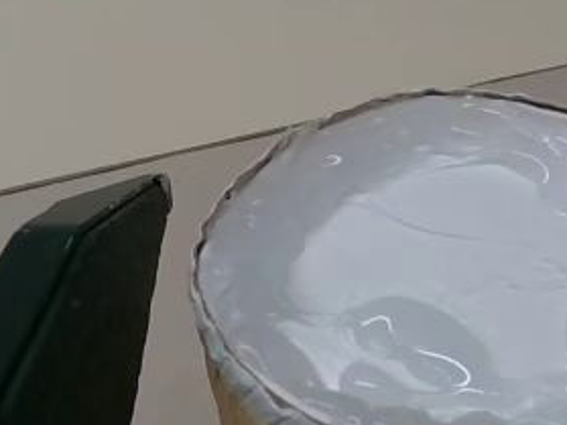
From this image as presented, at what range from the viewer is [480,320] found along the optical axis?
3.16 inches

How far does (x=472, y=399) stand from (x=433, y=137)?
0.041 metres

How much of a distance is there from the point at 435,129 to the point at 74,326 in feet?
0.177

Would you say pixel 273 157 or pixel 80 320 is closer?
pixel 80 320

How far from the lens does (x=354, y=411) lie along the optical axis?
0.252ft

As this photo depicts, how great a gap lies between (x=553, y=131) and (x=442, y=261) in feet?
0.085

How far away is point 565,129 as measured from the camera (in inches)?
3.91

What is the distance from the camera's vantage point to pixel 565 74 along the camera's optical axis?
233mm

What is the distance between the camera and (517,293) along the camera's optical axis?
0.269 ft

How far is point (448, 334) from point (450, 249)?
0.013 metres

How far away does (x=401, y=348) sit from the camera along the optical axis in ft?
0.264

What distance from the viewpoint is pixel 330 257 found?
0.093 m

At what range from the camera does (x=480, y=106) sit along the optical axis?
0.348 ft

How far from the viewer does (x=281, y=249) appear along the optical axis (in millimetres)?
94

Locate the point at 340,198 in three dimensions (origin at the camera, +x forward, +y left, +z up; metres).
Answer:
(0.100, -0.007, 0.002)

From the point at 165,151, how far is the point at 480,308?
0.560ft

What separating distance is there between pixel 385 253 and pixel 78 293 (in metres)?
0.035

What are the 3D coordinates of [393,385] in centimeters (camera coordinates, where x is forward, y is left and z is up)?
(7.7, -1.1, -1.6)

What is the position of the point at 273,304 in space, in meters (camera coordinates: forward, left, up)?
(0.088, 0.001, -0.010)
